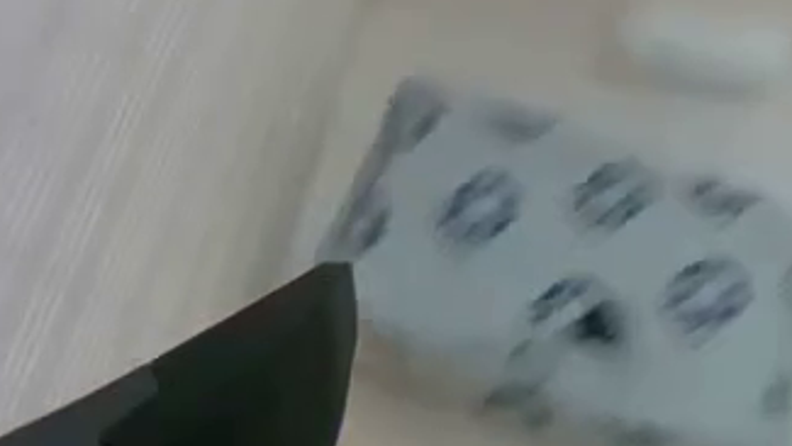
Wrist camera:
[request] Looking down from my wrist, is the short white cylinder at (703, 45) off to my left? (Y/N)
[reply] N
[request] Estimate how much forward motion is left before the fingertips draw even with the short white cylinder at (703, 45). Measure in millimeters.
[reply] 262mm
